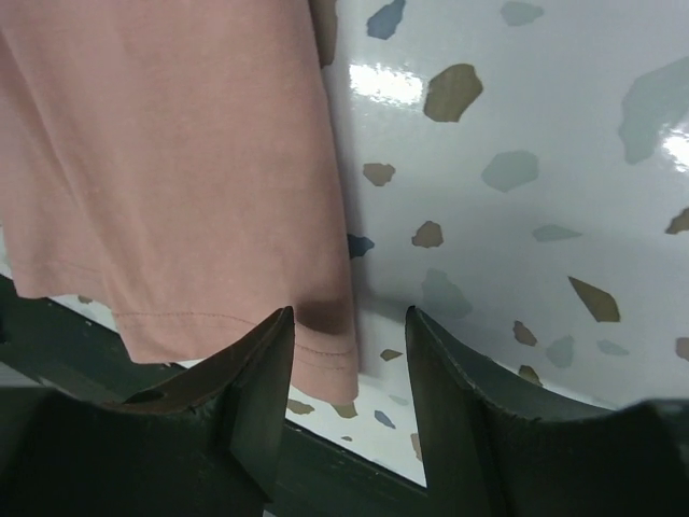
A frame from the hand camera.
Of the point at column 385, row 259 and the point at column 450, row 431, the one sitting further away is the point at column 385, row 259.
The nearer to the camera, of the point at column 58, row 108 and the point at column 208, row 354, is the point at column 58, row 108.
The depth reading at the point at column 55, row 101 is 0.146 meters.
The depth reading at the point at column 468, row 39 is 0.098 meters.
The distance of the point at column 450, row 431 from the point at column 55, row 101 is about 0.165 meters.
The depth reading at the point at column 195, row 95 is 0.125 meters.
